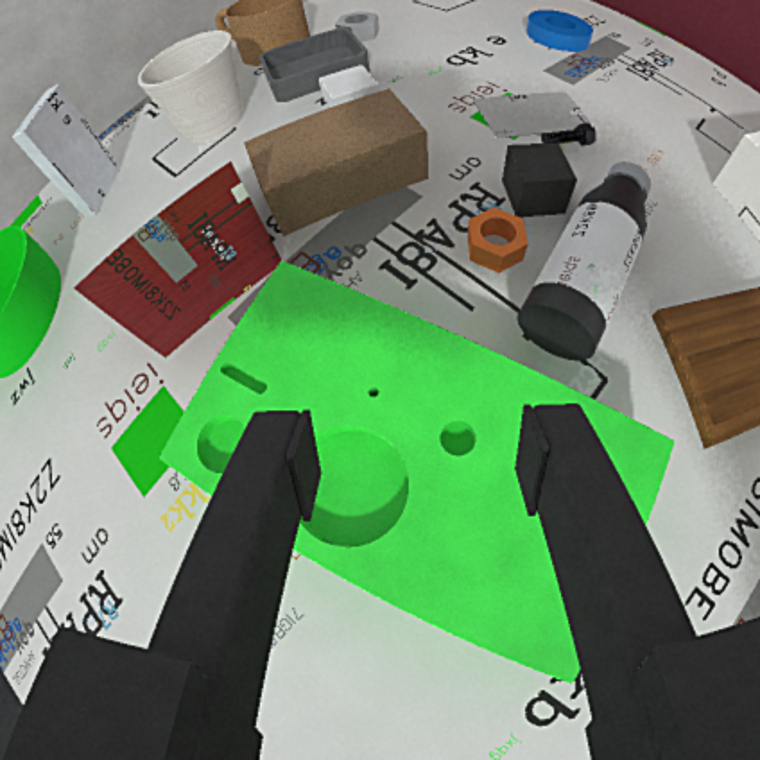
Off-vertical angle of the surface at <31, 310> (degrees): 4°
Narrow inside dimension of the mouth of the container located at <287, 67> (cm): 6 cm
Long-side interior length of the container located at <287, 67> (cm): 8 cm
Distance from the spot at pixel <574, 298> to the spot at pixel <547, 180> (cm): 9 cm
